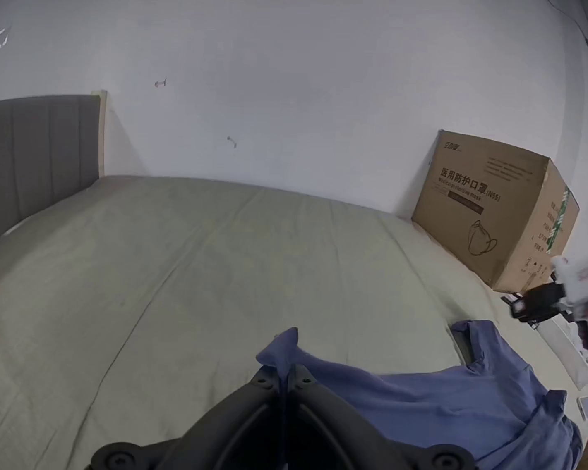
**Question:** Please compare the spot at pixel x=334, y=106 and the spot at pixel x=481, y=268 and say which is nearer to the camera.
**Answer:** the spot at pixel x=481, y=268

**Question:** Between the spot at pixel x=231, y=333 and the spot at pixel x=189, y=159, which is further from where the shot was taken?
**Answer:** the spot at pixel x=189, y=159

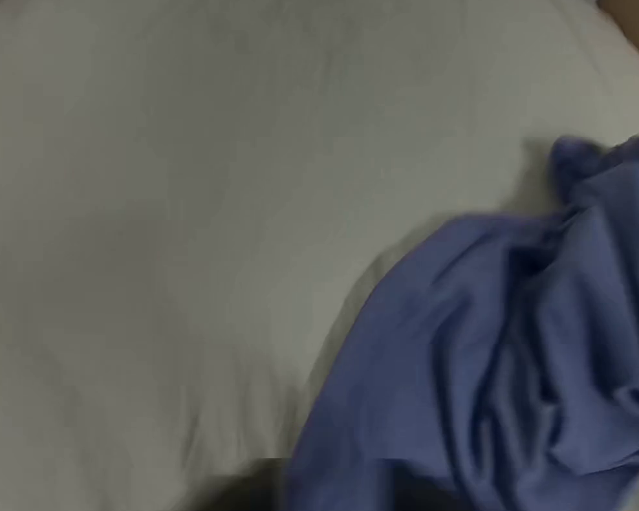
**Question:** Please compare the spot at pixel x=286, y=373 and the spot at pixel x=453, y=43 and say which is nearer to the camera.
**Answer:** the spot at pixel x=286, y=373

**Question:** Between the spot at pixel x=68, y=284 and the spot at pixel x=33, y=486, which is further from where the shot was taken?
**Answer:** the spot at pixel x=68, y=284

